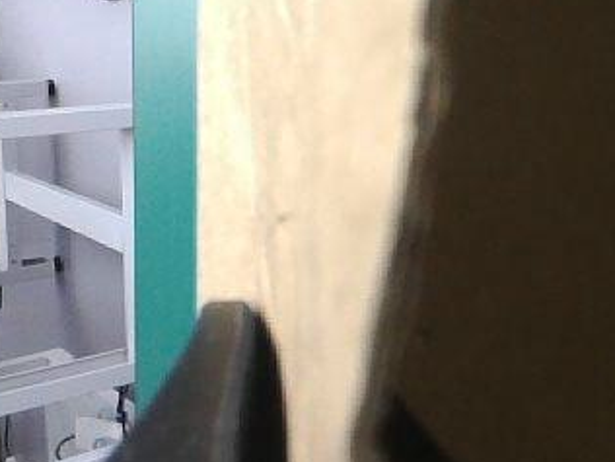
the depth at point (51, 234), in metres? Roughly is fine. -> 3.42
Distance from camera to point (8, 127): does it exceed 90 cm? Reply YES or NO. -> YES
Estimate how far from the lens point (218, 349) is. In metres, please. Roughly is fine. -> 0.10
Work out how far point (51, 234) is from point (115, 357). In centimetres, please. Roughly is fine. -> 104
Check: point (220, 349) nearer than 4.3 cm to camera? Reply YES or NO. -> NO
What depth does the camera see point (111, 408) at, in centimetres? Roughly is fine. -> 270
